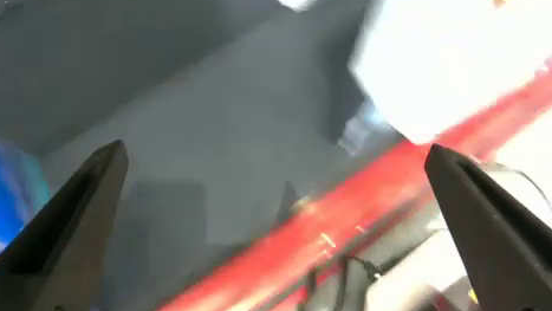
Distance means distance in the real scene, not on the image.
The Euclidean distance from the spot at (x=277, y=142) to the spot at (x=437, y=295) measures 84.2 centimetres.
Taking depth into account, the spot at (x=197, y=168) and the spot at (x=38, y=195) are 10.9 centimetres apart.
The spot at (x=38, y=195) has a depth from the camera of 25.0 centimetres.
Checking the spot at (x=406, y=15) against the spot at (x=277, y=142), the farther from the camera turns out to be the spot at (x=277, y=142).
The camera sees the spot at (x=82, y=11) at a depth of 32.8 centimetres.
